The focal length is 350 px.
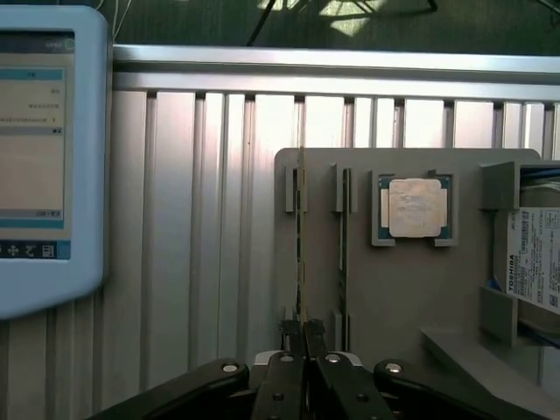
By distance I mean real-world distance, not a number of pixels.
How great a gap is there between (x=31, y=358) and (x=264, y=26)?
3.557 ft

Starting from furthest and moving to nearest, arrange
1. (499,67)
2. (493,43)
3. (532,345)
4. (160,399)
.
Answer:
(493,43) → (499,67) → (532,345) → (160,399)

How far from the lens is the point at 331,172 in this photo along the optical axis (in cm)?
26.8

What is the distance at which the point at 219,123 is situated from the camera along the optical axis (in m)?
0.277

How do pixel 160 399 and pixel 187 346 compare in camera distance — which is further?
pixel 187 346

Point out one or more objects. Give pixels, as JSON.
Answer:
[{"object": "ram", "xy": [299, 227]}]

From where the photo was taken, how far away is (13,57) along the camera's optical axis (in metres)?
0.246

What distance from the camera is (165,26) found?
109.3 centimetres

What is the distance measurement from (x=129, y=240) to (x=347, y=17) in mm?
1087

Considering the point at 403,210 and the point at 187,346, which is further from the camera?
the point at 187,346

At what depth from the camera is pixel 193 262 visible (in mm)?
280

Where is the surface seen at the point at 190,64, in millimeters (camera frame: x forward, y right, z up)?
(276, -71, 121)

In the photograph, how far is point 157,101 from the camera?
277 mm

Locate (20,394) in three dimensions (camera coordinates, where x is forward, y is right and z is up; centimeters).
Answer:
(28.3, -21.5, -14.9)

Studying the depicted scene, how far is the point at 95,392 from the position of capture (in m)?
0.282

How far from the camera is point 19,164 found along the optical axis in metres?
0.248

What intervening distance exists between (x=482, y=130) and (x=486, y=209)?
64 millimetres

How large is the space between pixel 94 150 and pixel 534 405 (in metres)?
0.300
